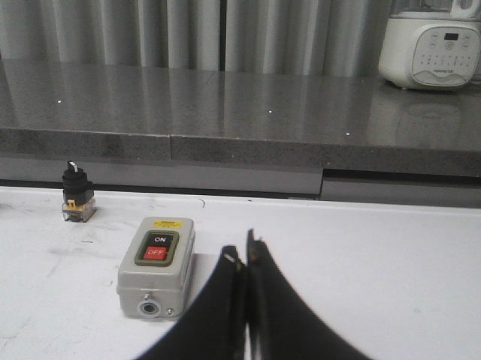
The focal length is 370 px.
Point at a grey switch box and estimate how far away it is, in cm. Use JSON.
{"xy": [155, 266], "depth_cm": 32.5}
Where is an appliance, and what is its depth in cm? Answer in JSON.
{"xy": [431, 45], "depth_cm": 82.3}
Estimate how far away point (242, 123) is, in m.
0.587
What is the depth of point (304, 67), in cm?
108.3
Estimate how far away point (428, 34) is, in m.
0.815
